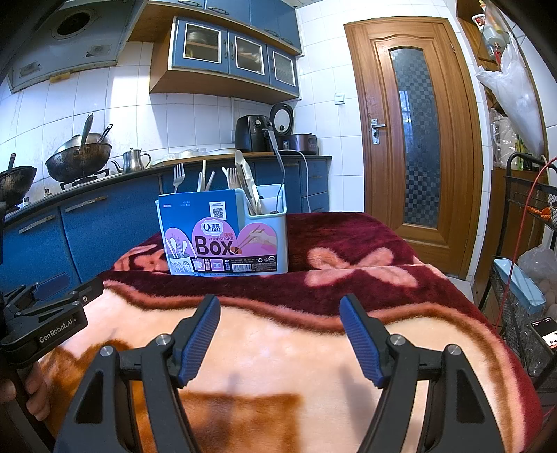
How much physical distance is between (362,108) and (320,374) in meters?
1.564

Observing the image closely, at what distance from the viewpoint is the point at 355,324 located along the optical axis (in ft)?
0.293

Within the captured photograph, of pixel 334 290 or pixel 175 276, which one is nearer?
pixel 334 290

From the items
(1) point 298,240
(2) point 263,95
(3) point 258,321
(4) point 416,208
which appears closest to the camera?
(3) point 258,321

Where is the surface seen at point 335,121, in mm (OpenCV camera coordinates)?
(416, -892, 1371)

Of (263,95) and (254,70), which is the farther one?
(263,95)

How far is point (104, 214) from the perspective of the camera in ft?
1.646

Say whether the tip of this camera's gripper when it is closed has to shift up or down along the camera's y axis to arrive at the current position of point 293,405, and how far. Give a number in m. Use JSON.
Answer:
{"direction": "down", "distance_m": 0.066}

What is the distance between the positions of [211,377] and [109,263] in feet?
2.117

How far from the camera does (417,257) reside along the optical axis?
0.307 m

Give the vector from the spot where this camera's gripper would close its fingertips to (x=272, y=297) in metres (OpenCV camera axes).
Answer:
(-0.009, 0.024, 0.099)

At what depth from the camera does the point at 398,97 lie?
3.288 feet

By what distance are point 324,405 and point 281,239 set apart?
0.207 meters

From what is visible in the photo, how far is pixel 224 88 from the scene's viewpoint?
109.5cm

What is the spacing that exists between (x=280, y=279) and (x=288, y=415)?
0.175m

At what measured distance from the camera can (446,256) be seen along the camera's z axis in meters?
1.147

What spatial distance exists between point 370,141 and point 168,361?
5.063 feet

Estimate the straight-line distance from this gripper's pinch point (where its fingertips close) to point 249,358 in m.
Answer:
0.063

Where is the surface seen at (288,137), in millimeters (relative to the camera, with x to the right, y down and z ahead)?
(66, -734, 1378)

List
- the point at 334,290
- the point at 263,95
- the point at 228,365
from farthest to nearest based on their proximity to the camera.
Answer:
the point at 263,95, the point at 334,290, the point at 228,365

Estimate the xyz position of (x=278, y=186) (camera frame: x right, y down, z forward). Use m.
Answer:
(-0.001, -0.081, 0.308)

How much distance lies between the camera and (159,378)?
51 millimetres

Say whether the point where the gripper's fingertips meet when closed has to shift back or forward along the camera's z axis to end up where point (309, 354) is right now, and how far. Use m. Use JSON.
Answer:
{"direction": "forward", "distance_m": 0.020}

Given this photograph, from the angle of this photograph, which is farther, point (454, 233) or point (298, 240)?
point (454, 233)

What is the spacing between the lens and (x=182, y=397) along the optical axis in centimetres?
10.8

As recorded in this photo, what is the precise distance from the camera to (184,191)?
2.363ft

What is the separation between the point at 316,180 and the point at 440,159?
2.914 feet
